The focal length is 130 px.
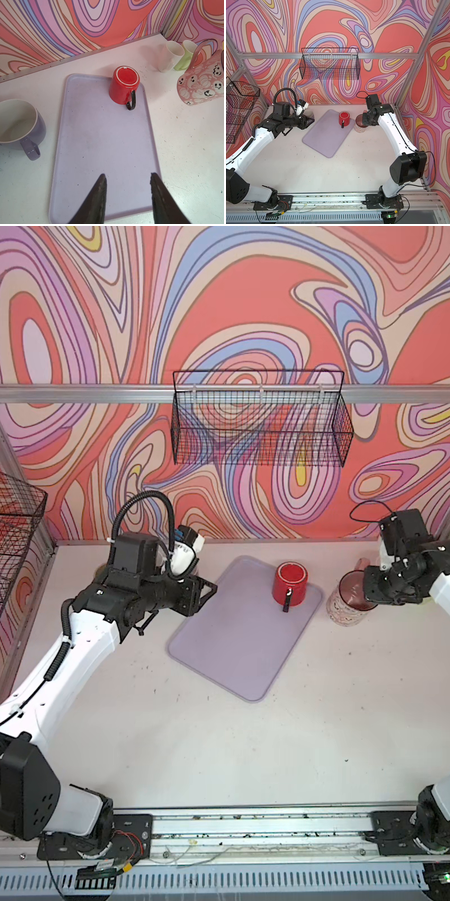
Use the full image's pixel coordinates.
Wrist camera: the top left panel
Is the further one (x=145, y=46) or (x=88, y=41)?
(x=145, y=46)

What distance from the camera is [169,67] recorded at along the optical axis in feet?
1.586

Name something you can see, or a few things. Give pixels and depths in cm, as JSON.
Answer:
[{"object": "red mug", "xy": [124, 85], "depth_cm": 35.4}, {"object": "pink mug", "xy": [204, 83], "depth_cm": 24.5}, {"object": "purple mug", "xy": [12, 124], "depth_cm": 33.2}, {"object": "lilac tray", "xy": [103, 145], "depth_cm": 35.7}]

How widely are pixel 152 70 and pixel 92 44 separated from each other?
0.886 ft

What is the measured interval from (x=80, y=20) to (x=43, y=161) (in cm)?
41.1

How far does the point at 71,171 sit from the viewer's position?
0.321m

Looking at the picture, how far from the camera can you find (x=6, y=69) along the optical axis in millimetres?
423

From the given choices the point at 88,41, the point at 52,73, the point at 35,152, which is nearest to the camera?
the point at 35,152

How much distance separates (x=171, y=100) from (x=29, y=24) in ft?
1.652

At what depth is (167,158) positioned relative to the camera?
0.369 meters

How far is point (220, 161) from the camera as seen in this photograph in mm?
390

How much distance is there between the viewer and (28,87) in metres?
0.403

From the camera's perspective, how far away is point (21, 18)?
0.351m

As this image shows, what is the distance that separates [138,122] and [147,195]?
19.2 centimetres

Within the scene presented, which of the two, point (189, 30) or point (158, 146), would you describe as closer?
point (158, 146)

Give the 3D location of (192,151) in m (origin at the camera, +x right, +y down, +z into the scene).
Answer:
(0.274, 0.126, 0.391)

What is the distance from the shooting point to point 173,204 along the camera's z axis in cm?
6.1

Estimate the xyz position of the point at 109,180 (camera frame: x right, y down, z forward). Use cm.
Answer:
(-0.3, 16.1, 32.2)
